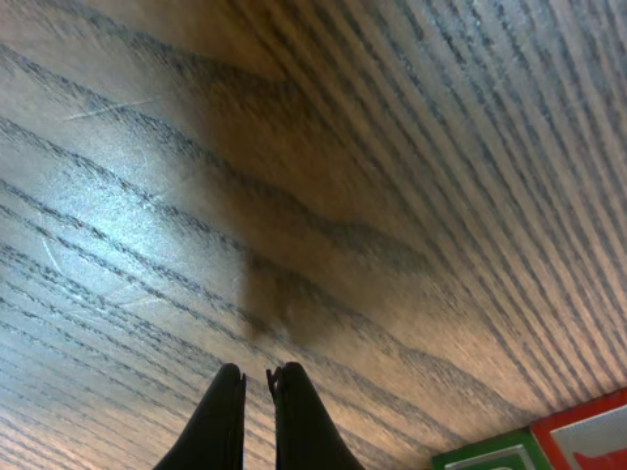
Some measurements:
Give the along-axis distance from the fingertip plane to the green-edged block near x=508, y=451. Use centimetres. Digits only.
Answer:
0.8
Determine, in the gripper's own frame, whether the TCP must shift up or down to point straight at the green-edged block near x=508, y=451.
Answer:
down
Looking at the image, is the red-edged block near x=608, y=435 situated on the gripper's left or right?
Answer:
right
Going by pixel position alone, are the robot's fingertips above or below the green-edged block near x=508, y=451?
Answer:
above
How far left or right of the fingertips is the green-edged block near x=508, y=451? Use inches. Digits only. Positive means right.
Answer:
2.8
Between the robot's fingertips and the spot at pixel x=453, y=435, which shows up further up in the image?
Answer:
the robot's fingertips
